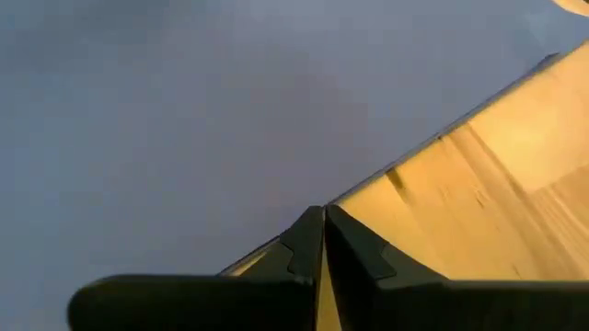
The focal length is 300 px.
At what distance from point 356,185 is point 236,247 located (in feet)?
0.166

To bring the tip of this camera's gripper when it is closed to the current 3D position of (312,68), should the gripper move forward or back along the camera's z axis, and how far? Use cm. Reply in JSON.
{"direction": "forward", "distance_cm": 3.0}

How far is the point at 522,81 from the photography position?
13.1 centimetres

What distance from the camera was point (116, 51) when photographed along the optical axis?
0.151 meters

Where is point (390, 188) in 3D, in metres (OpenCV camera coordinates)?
(0.036, 0.007, 0.115)

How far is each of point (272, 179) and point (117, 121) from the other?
3.08 inches

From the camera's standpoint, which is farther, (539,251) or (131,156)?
(131,156)

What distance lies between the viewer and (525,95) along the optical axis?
12.8cm

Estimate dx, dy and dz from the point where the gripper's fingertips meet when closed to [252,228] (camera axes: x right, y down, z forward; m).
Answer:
(-0.027, 0.003, 0.001)

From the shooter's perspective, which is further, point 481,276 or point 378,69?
point 378,69

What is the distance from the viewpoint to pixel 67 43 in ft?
0.508

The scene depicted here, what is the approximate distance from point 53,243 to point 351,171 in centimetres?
11.8

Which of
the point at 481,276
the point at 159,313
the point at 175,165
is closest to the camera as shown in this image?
the point at 159,313

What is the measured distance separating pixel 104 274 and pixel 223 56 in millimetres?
107

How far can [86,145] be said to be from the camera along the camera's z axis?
0.130 metres

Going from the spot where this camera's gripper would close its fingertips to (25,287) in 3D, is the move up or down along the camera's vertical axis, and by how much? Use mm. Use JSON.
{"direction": "down", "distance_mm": 24}

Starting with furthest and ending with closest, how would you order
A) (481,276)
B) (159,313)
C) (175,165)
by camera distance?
(175,165)
(481,276)
(159,313)

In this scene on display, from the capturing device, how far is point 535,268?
0.101 metres

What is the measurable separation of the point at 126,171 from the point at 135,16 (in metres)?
0.093

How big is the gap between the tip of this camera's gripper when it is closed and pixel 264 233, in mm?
23

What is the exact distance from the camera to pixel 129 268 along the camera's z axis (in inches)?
4.24

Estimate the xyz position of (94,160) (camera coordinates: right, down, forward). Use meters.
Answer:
(-0.087, -0.004, 0.127)

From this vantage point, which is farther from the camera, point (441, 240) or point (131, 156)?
point (131, 156)

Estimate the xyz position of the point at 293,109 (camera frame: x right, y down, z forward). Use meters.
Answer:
(-0.002, -0.026, 0.131)

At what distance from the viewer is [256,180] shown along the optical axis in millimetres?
118

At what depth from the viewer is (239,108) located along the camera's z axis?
133mm

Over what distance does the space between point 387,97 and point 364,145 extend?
0.088 feet
